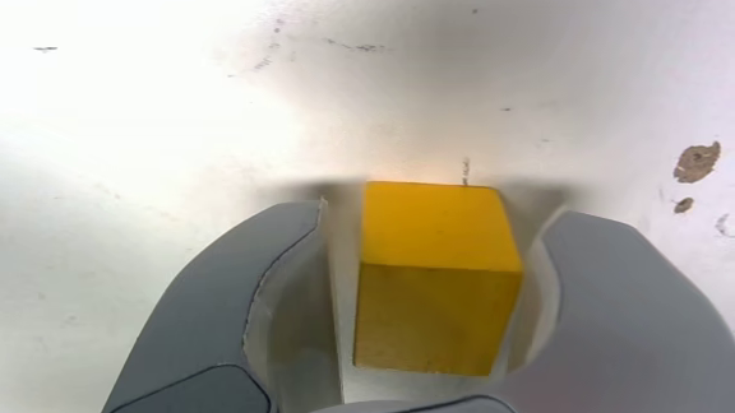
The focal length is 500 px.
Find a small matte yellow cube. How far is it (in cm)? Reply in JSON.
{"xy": [439, 270], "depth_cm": 11.4}
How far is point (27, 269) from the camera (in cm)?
18.8
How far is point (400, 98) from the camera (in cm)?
13.6
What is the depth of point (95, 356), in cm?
21.7
